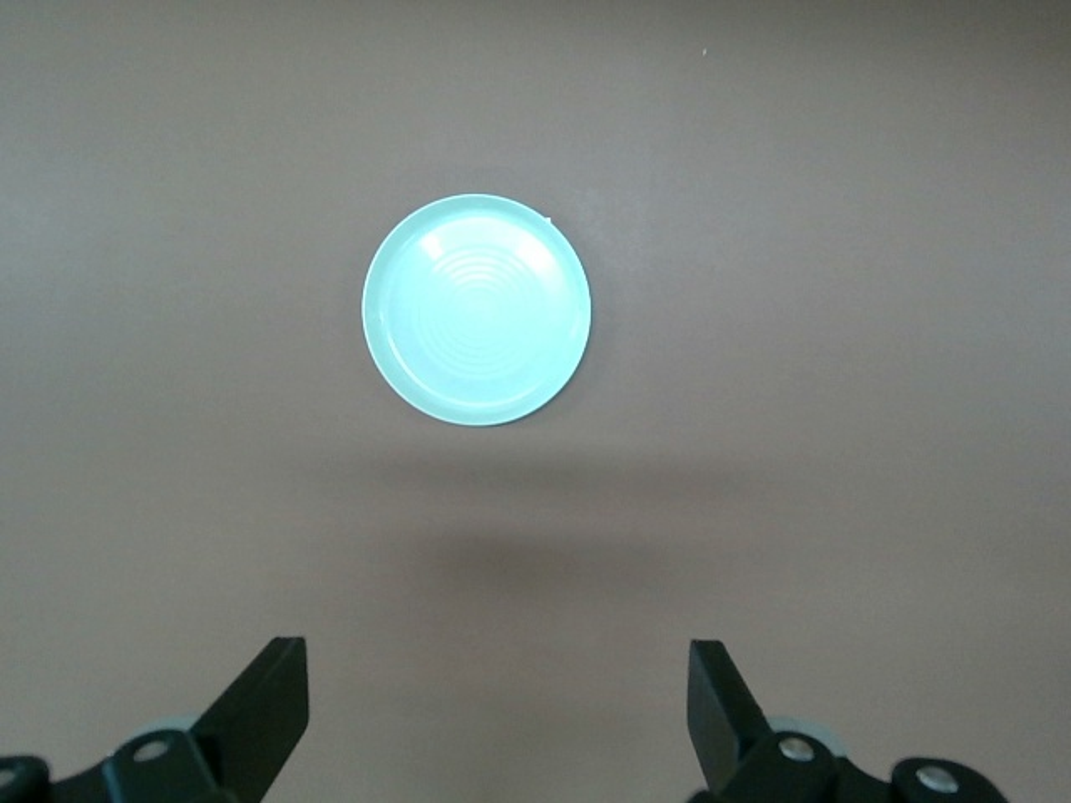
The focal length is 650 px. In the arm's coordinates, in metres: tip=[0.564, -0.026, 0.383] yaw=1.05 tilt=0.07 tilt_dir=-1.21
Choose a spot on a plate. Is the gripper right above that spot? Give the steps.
Plate: at (477, 300)
Going straight down, the gripper lands at: (548, 418)
Error right in the image ≈ -0.055 m
Error up in the image ≈ 0.100 m
Image right, in the arm's axes = (cos(yaw), sin(yaw)) = (cos(1.05), sin(1.05)) = (0.498, 0.867)
Image up, in the arm's axes = (-sin(yaw), cos(yaw)) = (-0.867, 0.498)
Move = error right * image right + error up * image up = -0.055 * (0.498, 0.867) + 0.100 * (-0.867, 0.498) = (-0.114, 0.002) m
Goal = tip + move = (0.564, -0.026) + (-0.114, 0.002) = (0.450, -0.024) m
Distance to move = sqrt((-0.114)^2 + 0.002^2) = 0.114 m
Lined up (within 0.02 m)? 0.114 >= 0.02, so no
